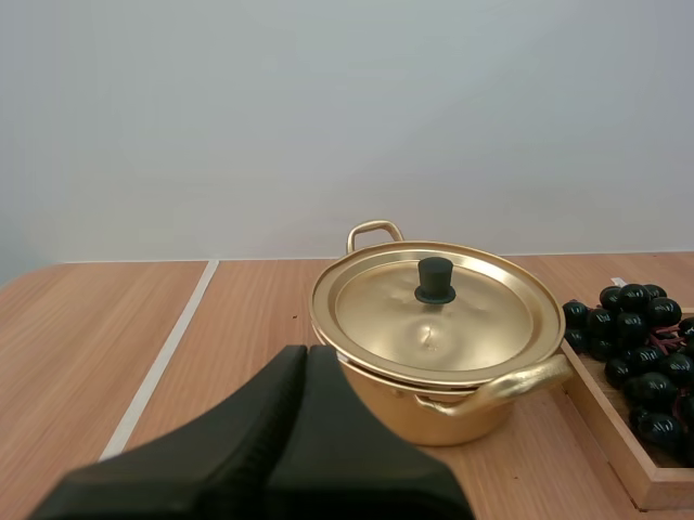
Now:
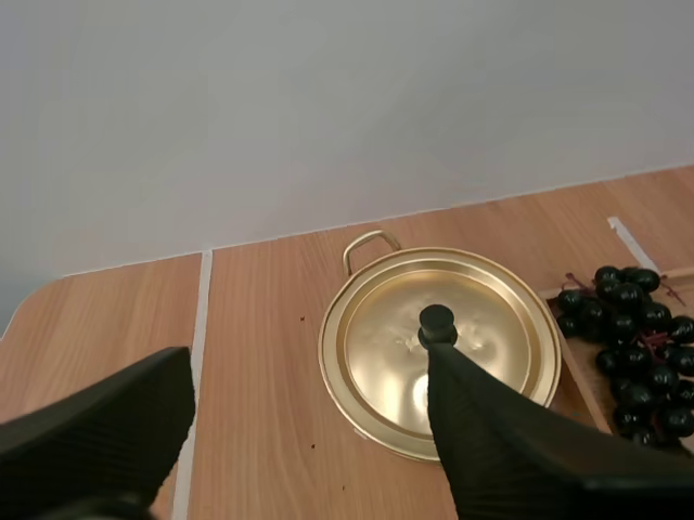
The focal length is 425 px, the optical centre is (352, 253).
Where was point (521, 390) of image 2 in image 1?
[522, 347]
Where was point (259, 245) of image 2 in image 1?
[266, 262]
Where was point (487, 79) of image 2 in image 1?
[495, 124]
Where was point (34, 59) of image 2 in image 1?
[130, 36]
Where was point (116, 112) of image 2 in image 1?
[177, 95]
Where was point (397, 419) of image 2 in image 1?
[385, 355]
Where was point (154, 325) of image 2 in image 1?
[142, 306]
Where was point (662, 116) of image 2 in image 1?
[654, 192]
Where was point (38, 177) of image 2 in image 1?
[89, 145]
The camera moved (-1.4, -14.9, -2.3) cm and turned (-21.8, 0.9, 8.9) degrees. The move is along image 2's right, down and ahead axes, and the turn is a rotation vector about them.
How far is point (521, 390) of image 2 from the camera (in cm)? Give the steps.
In image 1: (522, 347)
Lens distortion: small
With the camera's turn undone = (522, 347) rotated by (21.8, -0.9, -8.9) degrees = (514, 157)
Parallax in y = 157 − 390 = -233 px
Pixels from centre = 157 − 253 = -96 px
Depth = (focal length × move down − pixels from centre × move ahead) ÷ parallax = (425 × (-14.9) − (-96) × (-2.3)) ÷ (-233) = (-6332.5 − 220.8) ÷ (-233) = -6553.3 ÷ (-233) = 28.1 cm
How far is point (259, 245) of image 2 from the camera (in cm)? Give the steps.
In image 1: (266, 262)
Lens distortion: small
With the camera's turn undone = (266, 262) rotated by (21.8, -0.9, -8.9) degrees = (243, 109)
Parallax in y = 109 − 245 = -136 px
Pixels from centre = 109 − 253 = -144 px
Depth = (focal length × move down − pixels from centre × move ahead) ÷ parallax = (425 × (-14.9) − (-144) × (-2.3)) ÷ (-136) = (-6332.5 − 331.2) ÷ (-136) = -6663.7 ÷ (-136) = 49.0 cm
